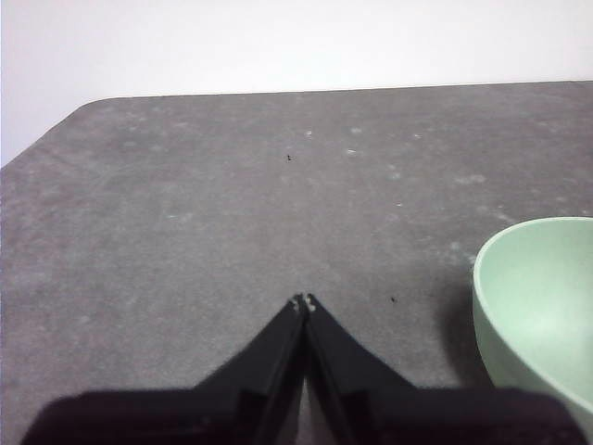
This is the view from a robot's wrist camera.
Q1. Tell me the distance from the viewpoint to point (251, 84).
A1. 0.745 m

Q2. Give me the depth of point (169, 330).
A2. 0.286 m

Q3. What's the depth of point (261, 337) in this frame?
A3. 0.100 m

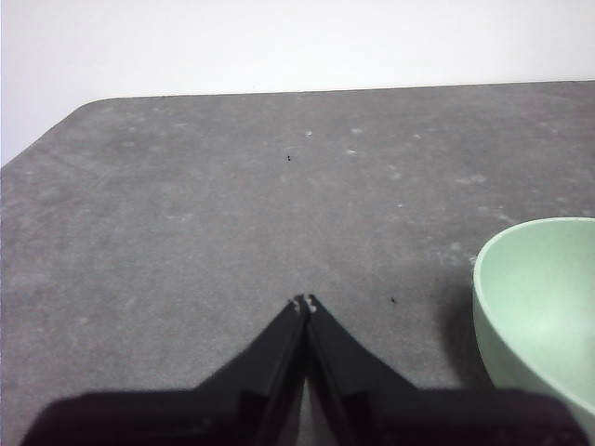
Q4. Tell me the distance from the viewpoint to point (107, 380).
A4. 0.254 m

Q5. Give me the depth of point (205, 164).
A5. 0.510 m

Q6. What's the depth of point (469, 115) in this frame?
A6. 0.634 m

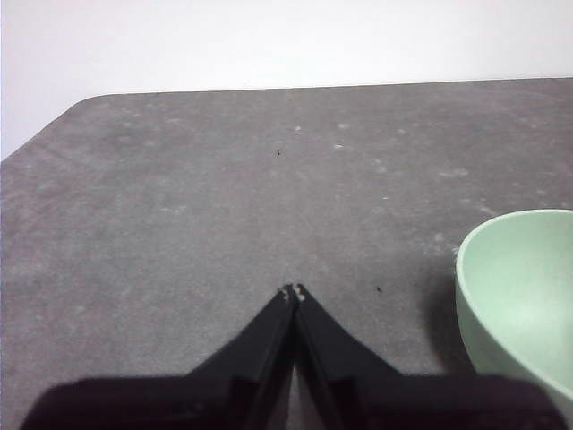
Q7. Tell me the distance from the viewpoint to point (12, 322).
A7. 0.287 m

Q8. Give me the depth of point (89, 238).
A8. 0.369 m

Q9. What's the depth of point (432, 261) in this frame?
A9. 0.332 m

